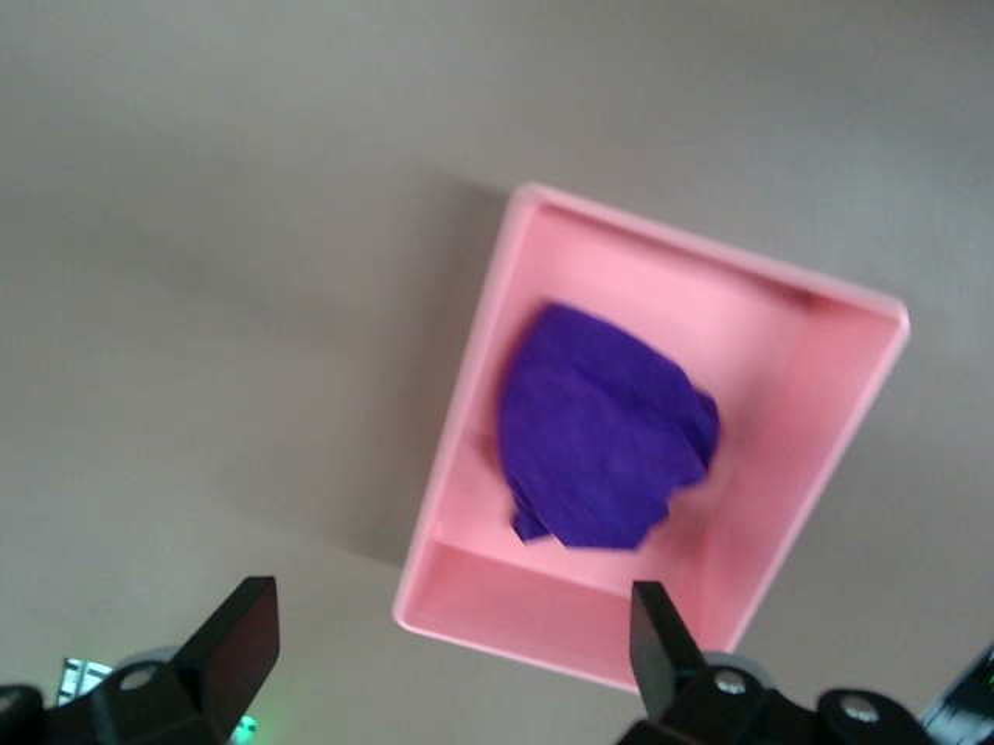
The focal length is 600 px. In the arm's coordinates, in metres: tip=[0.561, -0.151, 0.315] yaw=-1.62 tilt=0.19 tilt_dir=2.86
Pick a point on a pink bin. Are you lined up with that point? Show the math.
Pink bin: at (792, 348)
Where the gripper would land: (500, 330)
Offset right in the image ≈ 0.226 m
Offset up in the image ≈ -0.015 m
Image right, in the arm's axes = (cos(yaw), sin(yaw)) = (cos(-1.62), sin(-1.62)) = (-0.049, -0.999)
Image up, in the arm's axes = (-sin(yaw), cos(yaw)) = (0.999, -0.049)
Move = offset right × image right + offset up × image up = 0.226 × (-0.049, -0.999) + (-0.015) × (0.999, -0.049) = (-0.026, -0.225) m
Target = tip + move = (0.561, -0.151) + (-0.026, -0.225) = (0.535, -0.376) m
Distance to move = √((-0.026)² + (-0.225)²) = 0.226 m
Lined up (within 0.02 m)? 0.226 ≥ 0.02, so no
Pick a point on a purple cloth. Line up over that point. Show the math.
Purple cloth: at (606, 426)
Where the gripper would land: (500, 330)
Offset right in the image ≈ 0.080 m
Offset up in the image ≈ -0.068 m
Image right, in the arm's axes = (cos(yaw), sin(yaw)) = (cos(-1.62), sin(-1.62)) = (-0.049, -0.999)
Image up, in the arm's axes = (-sin(yaw), cos(yaw)) = (0.999, -0.049)
Move = offset right × image right + offset up × image up = 0.080 × (-0.049, -0.999) + (-0.068) × (0.999, -0.049) = (-0.072, -0.077) m
Target = tip + move = (0.561, -0.151) + (-0.072, -0.077) = (0.489, -0.228) m
Distance to move = √((-0.072)² + (-0.077)²) = 0.105 m
Lined up before the move (within 0.02 m)? 0.105 ≥ 0.02, so no
